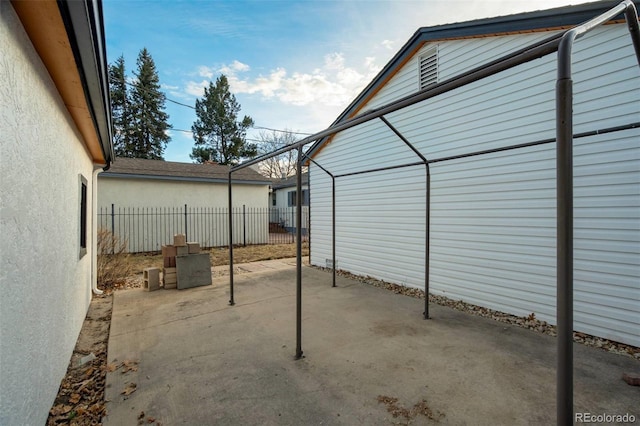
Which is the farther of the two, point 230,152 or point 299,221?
point 230,152

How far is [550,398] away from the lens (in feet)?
7.49

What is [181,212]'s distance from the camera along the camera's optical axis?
1110cm

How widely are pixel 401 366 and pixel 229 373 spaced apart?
1591mm

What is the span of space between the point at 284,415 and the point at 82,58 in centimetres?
281

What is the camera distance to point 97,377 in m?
2.72

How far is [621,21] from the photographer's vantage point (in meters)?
3.21

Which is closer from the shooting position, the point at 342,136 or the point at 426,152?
the point at 426,152

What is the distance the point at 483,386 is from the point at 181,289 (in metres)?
5.04

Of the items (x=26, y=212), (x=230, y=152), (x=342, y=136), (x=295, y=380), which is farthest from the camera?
(x=230, y=152)

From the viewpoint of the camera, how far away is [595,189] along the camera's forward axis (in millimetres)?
3406

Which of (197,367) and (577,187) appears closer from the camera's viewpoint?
(197,367)

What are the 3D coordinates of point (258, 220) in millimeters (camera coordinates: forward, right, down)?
(12867, -2673, 326)

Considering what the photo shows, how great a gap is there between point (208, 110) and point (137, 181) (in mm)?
13796

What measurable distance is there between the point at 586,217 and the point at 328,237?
5.27 m

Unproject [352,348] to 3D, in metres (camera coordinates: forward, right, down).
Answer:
(3.16, 0.35, 1.45)

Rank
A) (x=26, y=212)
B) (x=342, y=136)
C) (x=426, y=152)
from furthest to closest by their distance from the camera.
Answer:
(x=342, y=136) > (x=426, y=152) > (x=26, y=212)

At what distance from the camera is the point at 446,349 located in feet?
10.2

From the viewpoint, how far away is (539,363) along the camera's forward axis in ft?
9.21

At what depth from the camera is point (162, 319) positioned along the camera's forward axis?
407 cm

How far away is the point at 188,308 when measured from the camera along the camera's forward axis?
452 centimetres

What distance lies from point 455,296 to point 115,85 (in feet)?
79.6

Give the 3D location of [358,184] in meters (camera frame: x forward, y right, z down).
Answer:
(6.93, 0.90, -0.67)
